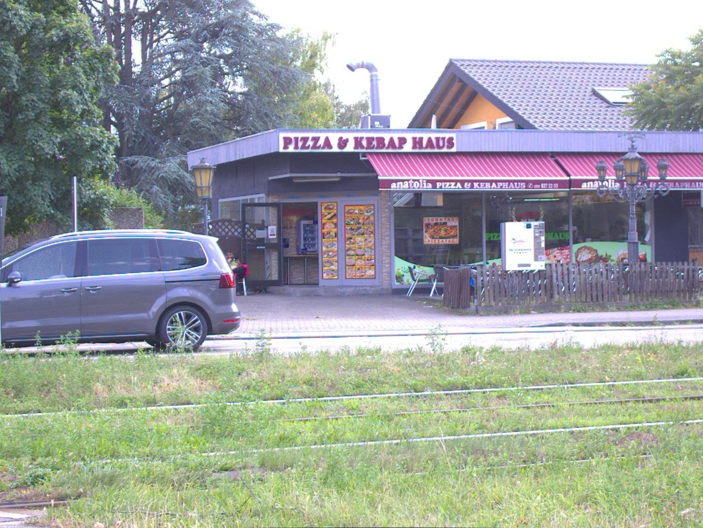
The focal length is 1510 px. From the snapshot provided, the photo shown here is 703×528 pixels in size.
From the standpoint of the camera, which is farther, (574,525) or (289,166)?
(289,166)

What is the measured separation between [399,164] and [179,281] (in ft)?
49.0

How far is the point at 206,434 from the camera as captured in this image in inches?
443

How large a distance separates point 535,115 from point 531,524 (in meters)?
37.6

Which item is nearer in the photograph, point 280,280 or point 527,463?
point 527,463

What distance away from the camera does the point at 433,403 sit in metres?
13.4

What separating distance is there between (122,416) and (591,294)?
833 inches

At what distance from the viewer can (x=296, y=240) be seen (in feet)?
126

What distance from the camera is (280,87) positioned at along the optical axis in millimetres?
65328

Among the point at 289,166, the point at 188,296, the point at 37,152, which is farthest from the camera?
the point at 289,166

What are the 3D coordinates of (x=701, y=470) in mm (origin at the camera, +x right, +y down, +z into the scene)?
(1978, 1156, 8485)

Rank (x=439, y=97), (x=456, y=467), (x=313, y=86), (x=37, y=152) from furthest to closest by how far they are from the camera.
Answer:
(x=313, y=86), (x=439, y=97), (x=37, y=152), (x=456, y=467)

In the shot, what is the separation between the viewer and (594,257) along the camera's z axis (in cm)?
3791

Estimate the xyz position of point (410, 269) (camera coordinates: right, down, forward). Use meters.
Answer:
(1.45, 0.13, 36.77)

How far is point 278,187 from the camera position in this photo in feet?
125

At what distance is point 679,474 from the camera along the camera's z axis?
8853 mm

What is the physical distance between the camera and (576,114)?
44.8 metres

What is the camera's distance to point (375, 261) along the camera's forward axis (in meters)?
37.3

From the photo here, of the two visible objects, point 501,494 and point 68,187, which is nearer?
point 501,494

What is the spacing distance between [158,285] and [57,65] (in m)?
12.2

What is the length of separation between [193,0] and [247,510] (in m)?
55.1

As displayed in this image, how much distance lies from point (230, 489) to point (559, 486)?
184 cm

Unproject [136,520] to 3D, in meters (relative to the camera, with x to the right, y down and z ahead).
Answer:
(-1.06, 1.25, 7.40)
